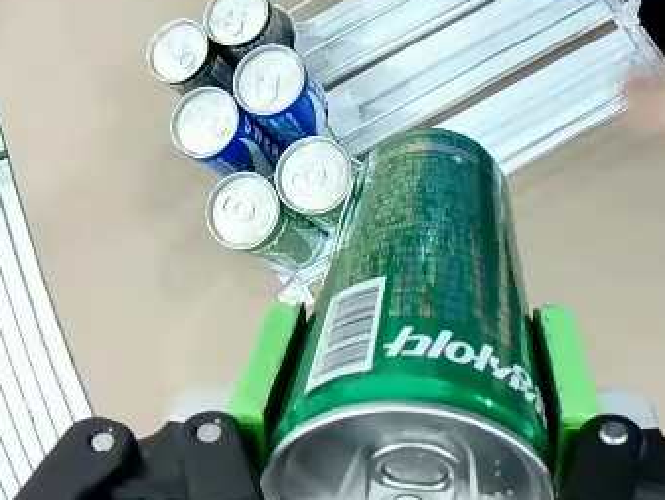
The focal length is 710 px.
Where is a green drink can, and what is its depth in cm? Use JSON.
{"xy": [409, 469], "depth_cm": 10.1}
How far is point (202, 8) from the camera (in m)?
0.668
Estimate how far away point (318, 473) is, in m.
0.102
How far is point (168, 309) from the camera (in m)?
0.594
